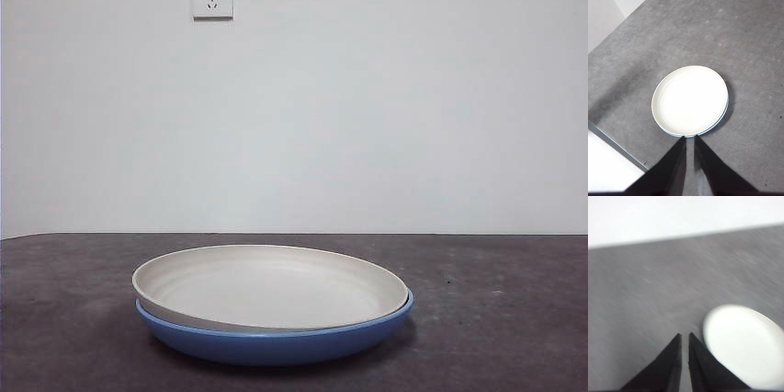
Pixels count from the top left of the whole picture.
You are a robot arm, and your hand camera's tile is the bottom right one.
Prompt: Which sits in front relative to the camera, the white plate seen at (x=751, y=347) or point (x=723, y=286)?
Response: the white plate seen at (x=751, y=347)

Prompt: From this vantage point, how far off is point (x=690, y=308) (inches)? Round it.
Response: roughly 21 in

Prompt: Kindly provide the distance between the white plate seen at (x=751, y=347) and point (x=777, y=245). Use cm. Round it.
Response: roughly 61 cm

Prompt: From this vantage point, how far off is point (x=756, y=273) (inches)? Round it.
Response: roughly 27 in

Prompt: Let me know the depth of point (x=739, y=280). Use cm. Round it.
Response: roughly 65 cm

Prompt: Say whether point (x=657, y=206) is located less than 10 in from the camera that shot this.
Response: no

